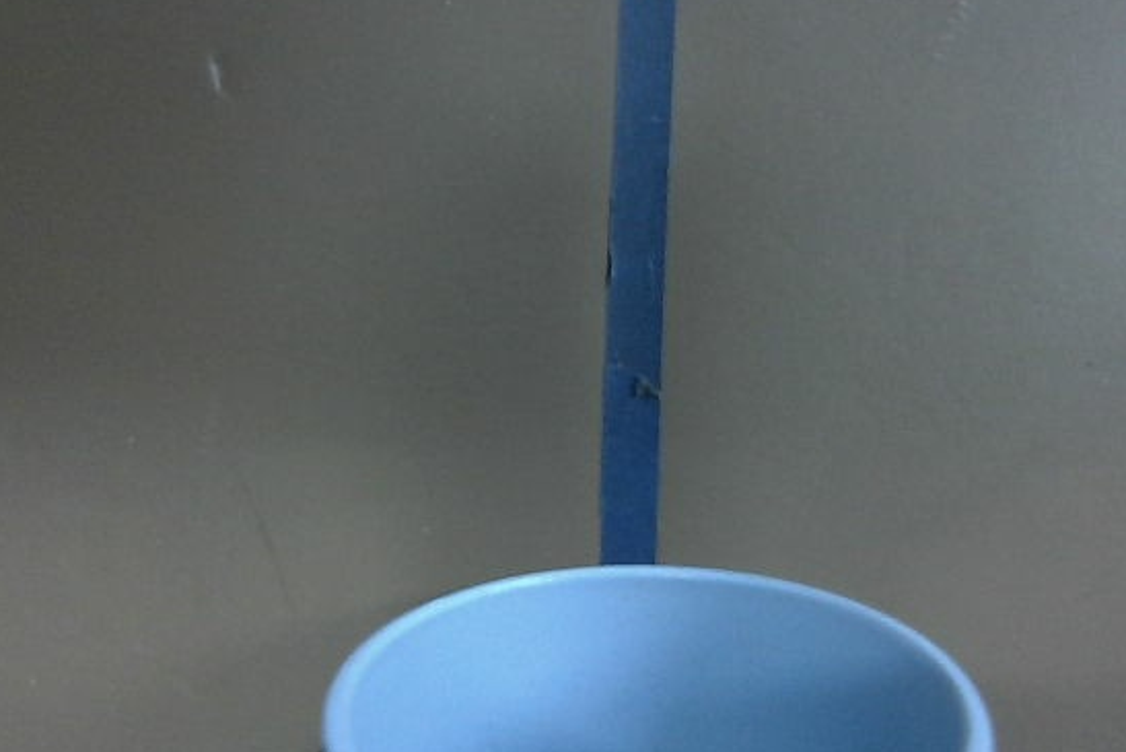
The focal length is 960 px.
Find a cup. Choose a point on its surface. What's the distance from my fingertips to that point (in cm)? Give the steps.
Where the fingertips would meet: at (627, 746), depth ≈ 16.0 cm
Cup: at (649, 728), depth ≈ 14.0 cm
Forward = object depth - fingertip depth = 14.0 - 16.0 = -2.0 cm
Right of the fingertips ≈ 0.2 cm
Down from the fingertips ≈ -1.0 cm
Total distance = √(forward² + right² + down²) = √((-2.0)² + 0.2² + (-1.0)²) = 2.2 cm
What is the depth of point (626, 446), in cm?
16.7
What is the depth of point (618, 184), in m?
0.167
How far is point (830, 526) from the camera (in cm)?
16.8
